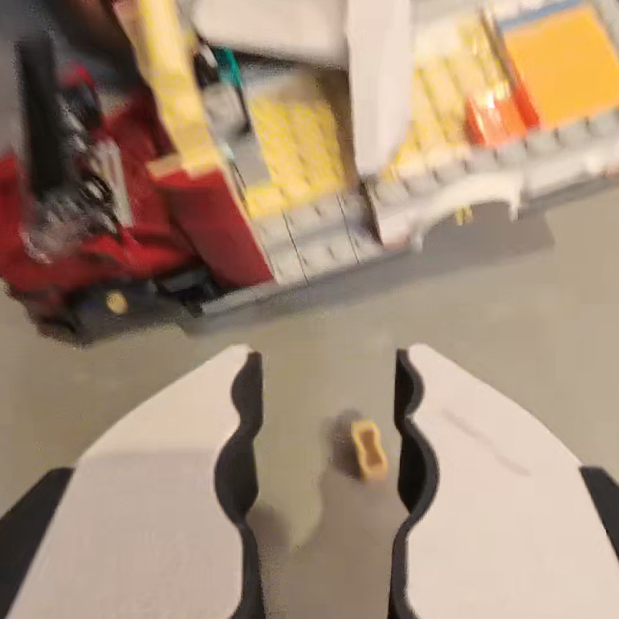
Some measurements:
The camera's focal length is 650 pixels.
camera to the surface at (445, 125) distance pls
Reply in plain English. The estimated depth of the surface at (445, 125) from the camera is 181 mm.
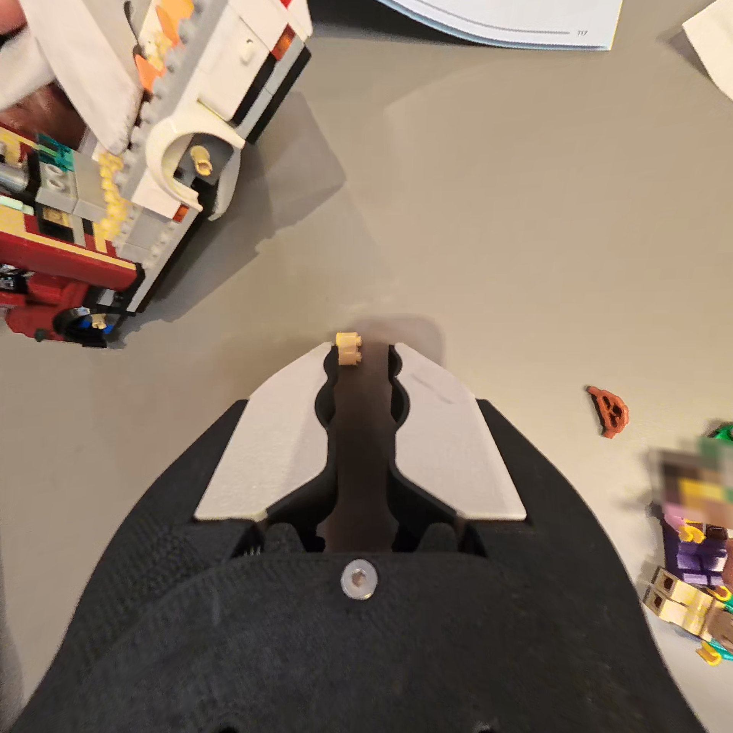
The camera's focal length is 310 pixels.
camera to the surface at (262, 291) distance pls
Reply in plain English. The estimated depth of the surface at (262, 291) from the camera is 168 mm.
